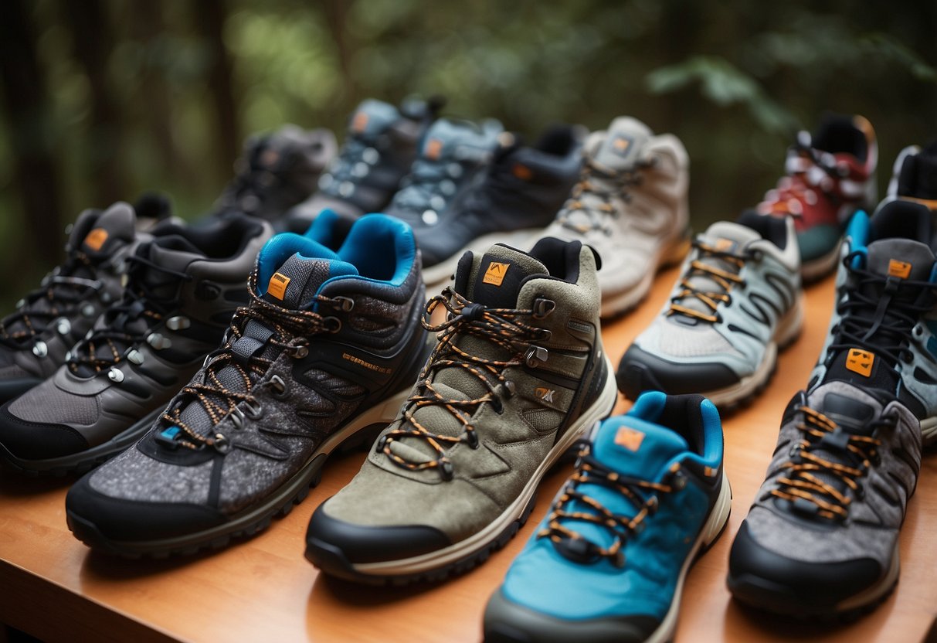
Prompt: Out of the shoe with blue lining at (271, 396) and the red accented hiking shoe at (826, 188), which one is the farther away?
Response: It would be the red accented hiking shoe.

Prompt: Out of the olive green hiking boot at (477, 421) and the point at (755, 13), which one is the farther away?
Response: It would be the point at (755, 13).

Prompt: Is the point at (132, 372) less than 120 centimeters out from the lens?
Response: yes

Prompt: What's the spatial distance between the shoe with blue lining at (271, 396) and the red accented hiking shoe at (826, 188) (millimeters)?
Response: The distance is about 589 millimeters.

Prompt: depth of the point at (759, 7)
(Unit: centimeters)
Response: Somewhere near 150.4 centimeters.

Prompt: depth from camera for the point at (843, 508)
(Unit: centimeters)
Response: 71.0 centimeters from the camera.

